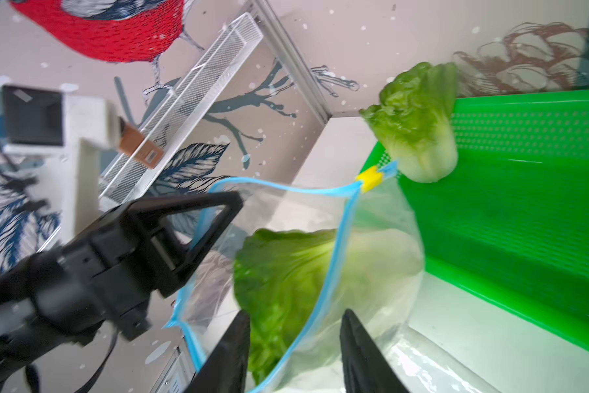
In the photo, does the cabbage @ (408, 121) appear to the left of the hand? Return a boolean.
false
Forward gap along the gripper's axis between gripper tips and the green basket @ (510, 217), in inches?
8.5 in
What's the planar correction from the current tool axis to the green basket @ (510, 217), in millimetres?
319 mm to the right; 85 mm down
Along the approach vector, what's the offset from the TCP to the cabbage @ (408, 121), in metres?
0.278 m
